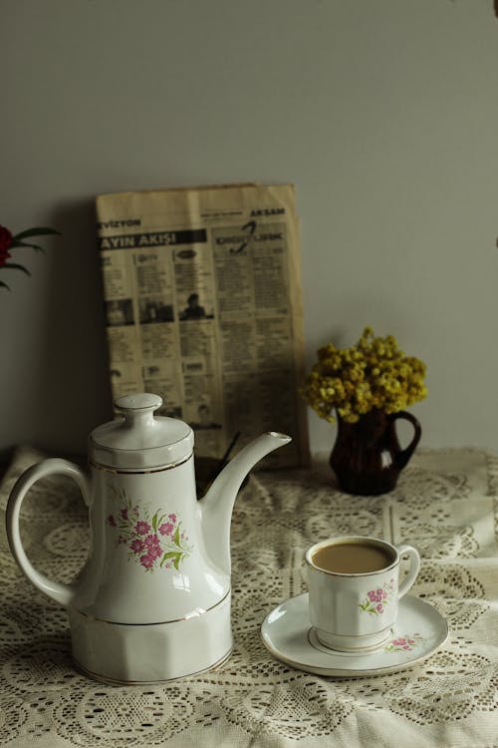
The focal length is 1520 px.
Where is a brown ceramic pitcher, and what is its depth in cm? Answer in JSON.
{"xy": [372, 452], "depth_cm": 160.8}
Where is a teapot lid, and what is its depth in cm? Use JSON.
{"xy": [140, 437], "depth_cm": 120.7}
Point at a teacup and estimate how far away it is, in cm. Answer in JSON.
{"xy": [357, 590], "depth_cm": 122.9}
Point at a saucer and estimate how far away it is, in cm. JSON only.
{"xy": [382, 660], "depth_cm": 123.8}
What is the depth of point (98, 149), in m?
1.656
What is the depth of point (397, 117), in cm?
164.5
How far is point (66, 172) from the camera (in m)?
1.666
